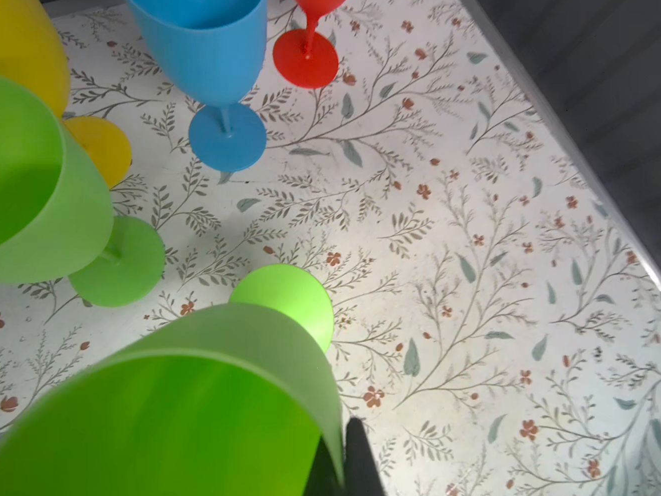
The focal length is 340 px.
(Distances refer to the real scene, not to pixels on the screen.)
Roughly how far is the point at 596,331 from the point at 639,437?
10.6cm

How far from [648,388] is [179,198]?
53.4cm

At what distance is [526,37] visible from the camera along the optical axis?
0.488 m

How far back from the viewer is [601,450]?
33.5cm

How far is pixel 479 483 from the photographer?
1.006 ft

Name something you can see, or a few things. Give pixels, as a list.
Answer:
- green glass (172, 440)

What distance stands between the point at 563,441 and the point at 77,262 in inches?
17.18

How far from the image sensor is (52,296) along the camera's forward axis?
283mm

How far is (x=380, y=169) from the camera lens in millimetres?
369

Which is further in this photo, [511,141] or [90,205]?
[511,141]

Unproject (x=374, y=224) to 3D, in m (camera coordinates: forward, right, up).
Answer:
(0.352, 0.047, 0.024)

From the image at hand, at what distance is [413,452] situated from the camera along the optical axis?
0.304 m

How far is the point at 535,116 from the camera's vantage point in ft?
1.416

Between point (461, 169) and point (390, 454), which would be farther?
point (461, 169)

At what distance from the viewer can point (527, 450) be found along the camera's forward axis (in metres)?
0.322

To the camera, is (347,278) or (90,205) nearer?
(90,205)

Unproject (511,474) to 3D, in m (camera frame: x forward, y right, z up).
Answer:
(0.314, 0.173, -0.201)

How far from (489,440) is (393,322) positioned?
0.138 m
